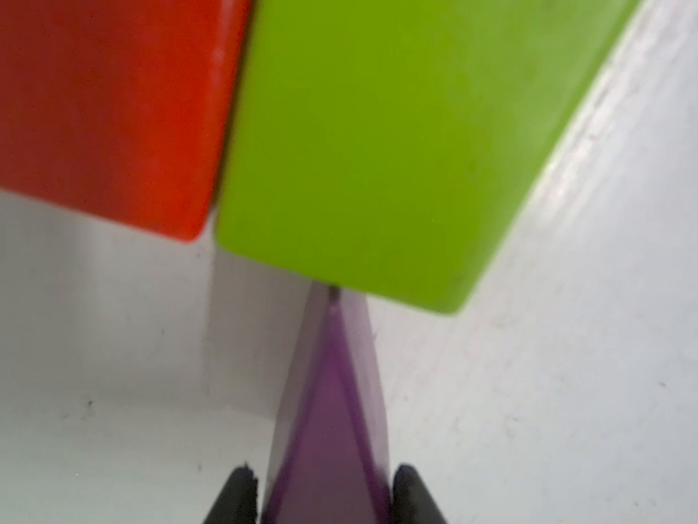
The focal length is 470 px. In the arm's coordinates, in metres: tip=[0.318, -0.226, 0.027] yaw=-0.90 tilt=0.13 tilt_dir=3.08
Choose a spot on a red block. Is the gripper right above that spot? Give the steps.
Red block: at (67, 12)
Where the gripper would land: (333, 413)
Error right in the picture ≈ -0.019 m
Error up in the picture ≈ 0.087 m
Picture right, in the arm's axes = (cos(yaw), sin(yaw)) = (cos(-0.90), sin(-0.90)) = (0.622, -0.783)
Picture up, in the arm's axes = (-sin(yaw), cos(yaw)) = (0.783, 0.622)
Move = error right × picture right + error up × picture up = -0.019 × (0.622, -0.783) + 0.087 × (0.783, 0.622) = (0.056, 0.069) m
Goal = tip + move = (0.318, -0.226) + (0.056, 0.069) = (0.374, -0.157) m
Distance to move = √(0.056² + 0.069²) = 0.089 m
Lined up (within 0.02 m)? 0.089 ≥ 0.02, so no
